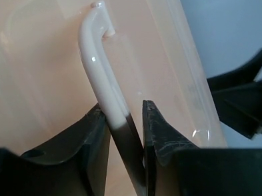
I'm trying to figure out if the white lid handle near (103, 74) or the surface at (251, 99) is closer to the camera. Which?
the white lid handle near (103, 74)

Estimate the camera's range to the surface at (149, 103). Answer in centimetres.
13.6 centimetres

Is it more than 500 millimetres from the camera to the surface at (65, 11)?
no

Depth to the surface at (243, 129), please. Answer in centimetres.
31.6 centimetres

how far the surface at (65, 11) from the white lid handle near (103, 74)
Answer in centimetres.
9.6 centimetres

